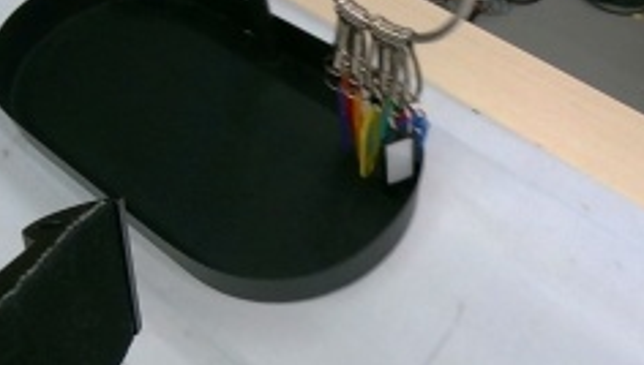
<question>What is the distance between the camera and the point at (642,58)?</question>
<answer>1301 mm.</answer>
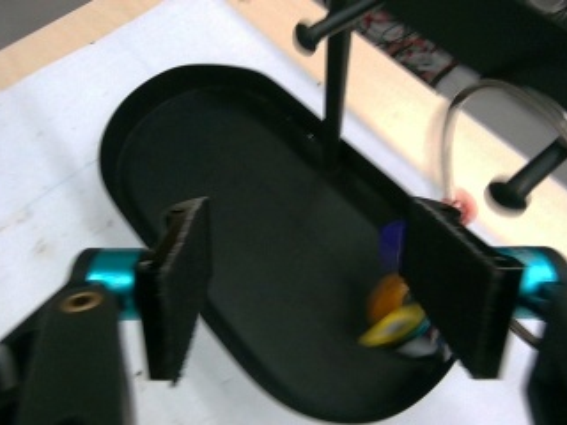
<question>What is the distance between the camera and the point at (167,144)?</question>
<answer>320 mm.</answer>
